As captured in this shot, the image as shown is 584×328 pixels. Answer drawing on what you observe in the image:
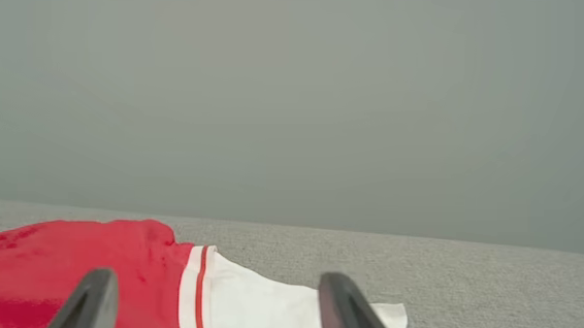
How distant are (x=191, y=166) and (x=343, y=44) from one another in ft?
0.714

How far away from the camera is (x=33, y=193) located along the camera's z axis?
2.049 feet

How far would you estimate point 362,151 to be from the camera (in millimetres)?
612

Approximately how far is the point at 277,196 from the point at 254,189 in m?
0.029

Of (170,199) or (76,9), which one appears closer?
(76,9)

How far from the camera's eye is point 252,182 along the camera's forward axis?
62.4 centimetres

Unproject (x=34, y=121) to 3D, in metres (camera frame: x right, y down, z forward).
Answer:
(-0.312, -0.055, 0.589)

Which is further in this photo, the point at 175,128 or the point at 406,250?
the point at 175,128

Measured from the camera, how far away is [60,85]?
57.2cm

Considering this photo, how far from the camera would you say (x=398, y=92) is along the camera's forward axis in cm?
58.5

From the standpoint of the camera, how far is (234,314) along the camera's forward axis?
0.267 metres

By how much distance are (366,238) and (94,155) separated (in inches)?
14.46

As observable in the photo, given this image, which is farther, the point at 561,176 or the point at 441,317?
the point at 561,176

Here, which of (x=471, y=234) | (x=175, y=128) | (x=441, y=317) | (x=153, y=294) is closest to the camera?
(x=153, y=294)

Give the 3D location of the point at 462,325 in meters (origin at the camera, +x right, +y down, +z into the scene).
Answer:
(0.099, 0.095, 0.308)

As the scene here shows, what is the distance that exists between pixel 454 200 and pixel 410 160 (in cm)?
7.7

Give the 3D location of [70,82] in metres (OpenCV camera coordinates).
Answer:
(-0.255, -0.097, 0.571)

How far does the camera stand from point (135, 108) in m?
0.585

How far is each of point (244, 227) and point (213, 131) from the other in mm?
226

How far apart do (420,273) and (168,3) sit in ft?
1.222

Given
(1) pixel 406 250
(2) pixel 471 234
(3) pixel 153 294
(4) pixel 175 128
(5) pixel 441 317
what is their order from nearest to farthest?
(3) pixel 153 294 < (5) pixel 441 317 < (1) pixel 406 250 < (4) pixel 175 128 < (2) pixel 471 234

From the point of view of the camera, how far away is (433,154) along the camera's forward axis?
614 mm

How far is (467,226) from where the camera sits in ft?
2.140
